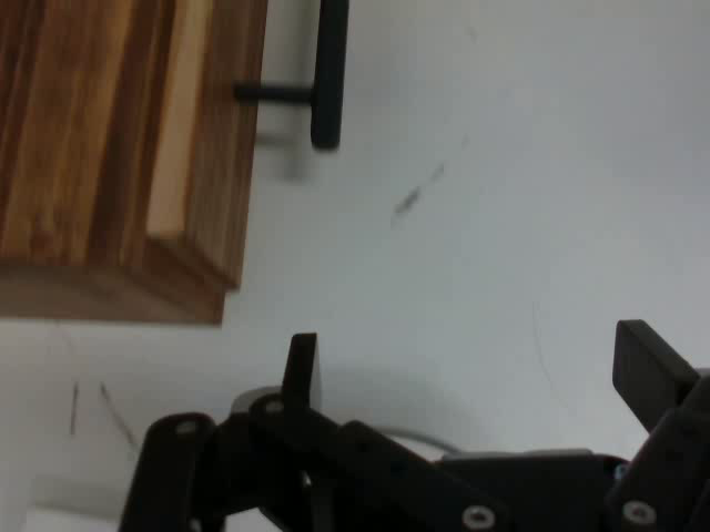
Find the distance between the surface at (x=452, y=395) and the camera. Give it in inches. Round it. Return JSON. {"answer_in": 14}
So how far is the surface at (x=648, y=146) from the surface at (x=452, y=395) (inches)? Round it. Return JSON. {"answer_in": 7}
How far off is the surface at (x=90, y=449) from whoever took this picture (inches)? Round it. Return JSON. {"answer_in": 14}
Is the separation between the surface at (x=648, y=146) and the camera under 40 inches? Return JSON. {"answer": true}
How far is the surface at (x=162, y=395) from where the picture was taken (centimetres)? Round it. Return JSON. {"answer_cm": 36}
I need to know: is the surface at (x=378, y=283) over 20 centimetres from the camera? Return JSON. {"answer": true}
